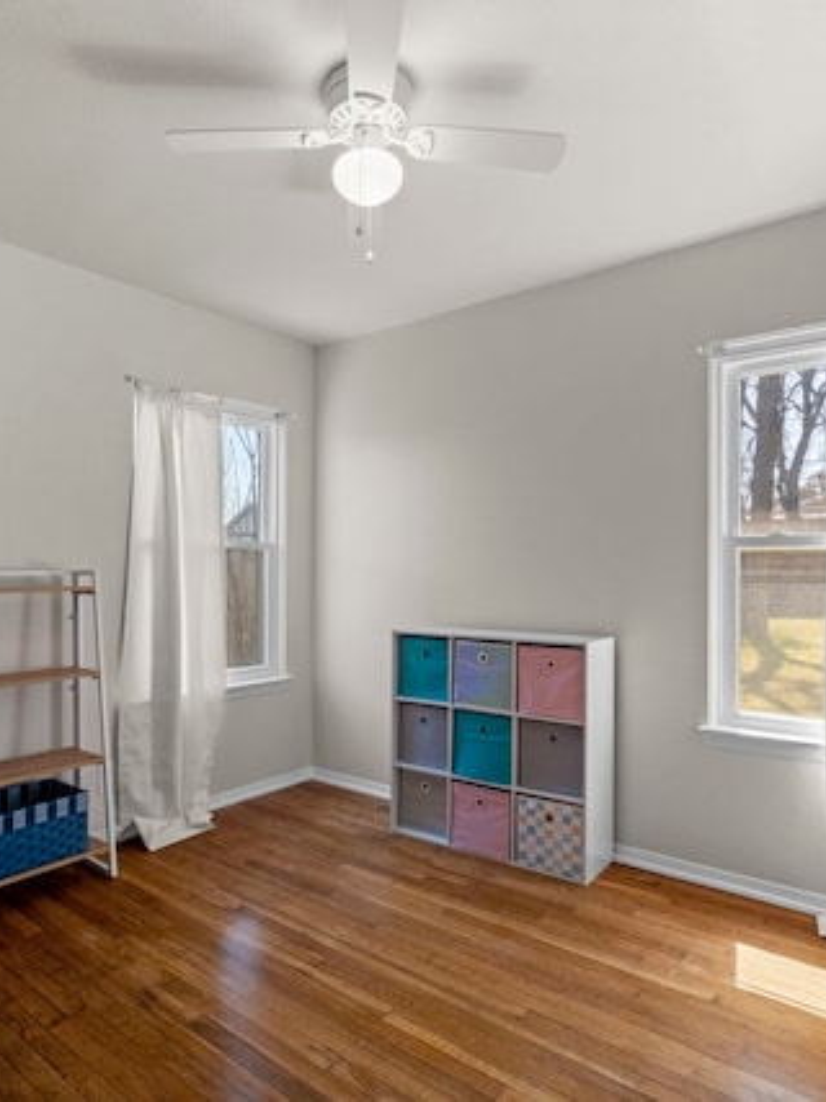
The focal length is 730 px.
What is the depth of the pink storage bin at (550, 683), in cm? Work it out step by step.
Edge pixels: (549, 645), (549, 719)
Real size ≈ 31.1 cm
Apparent size = 719 - 645 = 74 px
Distance from the camera = focal length · real size / apparent size = 730 · 31.1 / 74 = 306.8 cm
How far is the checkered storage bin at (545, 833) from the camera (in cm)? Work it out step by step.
Edge pixels: (549, 799), (549, 876)
Real size ≈ 32.3 cm
Apparent size = 876 - 799 = 77 px
Distance from the camera = focal length · real size / apparent size = 730 · 32.3 / 77 = 306.2 cm
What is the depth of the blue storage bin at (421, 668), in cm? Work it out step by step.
Edge pixels: (421, 635), (421, 699)
Real size ≈ 31.5 cm
Apparent size = 699 - 635 = 64 px
Distance from the camera = focal length · real size / apparent size = 730 · 31.5 / 64 = 359.3 cm
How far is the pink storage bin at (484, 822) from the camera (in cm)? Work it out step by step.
Edge pixels: (481, 786), (481, 856)
Real size ≈ 31.8 cm
Apparent size = 856 - 786 = 70 px
Distance from the camera = focal length · real size / apparent size = 730 · 31.8 / 70 = 331.6 cm
